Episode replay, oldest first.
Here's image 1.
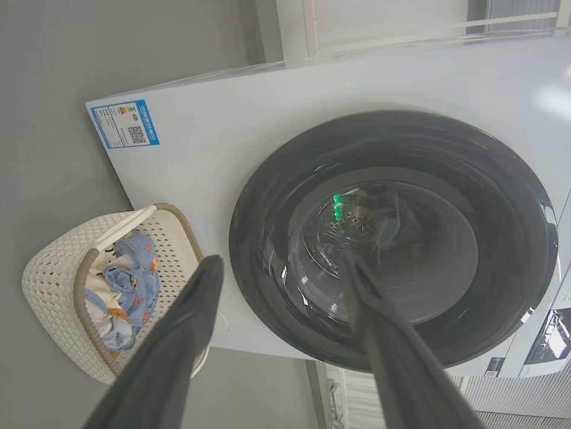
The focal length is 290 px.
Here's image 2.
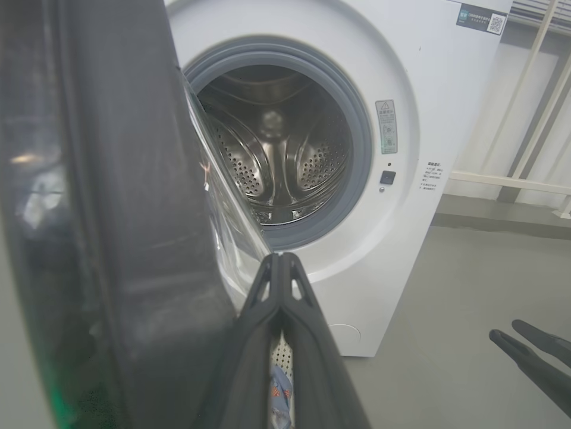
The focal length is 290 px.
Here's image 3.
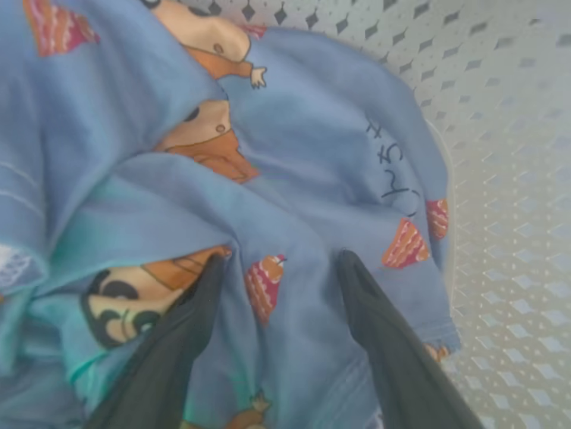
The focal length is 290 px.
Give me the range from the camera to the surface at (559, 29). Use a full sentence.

Looking through the camera, the surface at (559, 29) is about 7.7 cm away.

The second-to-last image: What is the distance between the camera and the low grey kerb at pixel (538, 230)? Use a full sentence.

The low grey kerb at pixel (538, 230) appears at a camera distance of 131.8 cm.

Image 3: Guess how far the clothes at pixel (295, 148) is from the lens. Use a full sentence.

The camera's distance to the clothes at pixel (295, 148) comes out to 11.2 cm.

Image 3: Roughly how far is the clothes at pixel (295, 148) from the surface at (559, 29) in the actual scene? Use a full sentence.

Going straight from the clothes at pixel (295, 148) to the surface at (559, 29) covers 8.6 cm.

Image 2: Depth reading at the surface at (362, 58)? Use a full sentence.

Relative to the camera, the surface at (362, 58) sits at a depth of 37.8 cm.

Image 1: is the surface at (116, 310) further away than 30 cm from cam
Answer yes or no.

yes

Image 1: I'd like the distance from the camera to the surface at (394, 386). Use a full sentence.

The surface at (394, 386) sits 6.6 cm from the camera.

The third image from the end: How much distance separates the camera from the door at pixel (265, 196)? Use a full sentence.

The z-distance from the camera to the door at pixel (265, 196) is 41.4 cm.

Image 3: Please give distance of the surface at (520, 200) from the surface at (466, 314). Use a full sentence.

From the surface at (520, 200) to the surface at (466, 314) it is 5.8 cm.

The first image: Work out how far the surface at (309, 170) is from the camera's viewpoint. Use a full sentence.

The camera sees the surface at (309, 170) at a depth of 38.5 cm.

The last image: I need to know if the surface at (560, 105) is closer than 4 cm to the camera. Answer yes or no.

no

